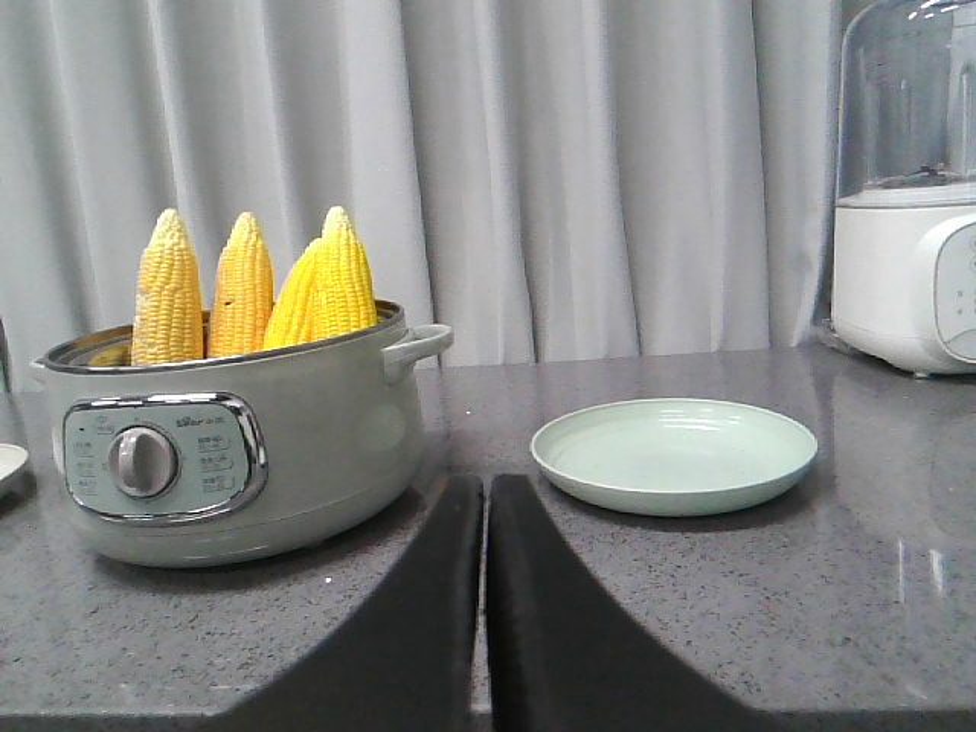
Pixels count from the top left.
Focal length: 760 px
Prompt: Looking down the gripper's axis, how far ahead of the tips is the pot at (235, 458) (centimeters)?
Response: about 27.2 cm

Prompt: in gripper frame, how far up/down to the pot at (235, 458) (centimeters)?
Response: 14.2 cm down

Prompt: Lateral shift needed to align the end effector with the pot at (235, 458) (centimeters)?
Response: 13.8 cm left

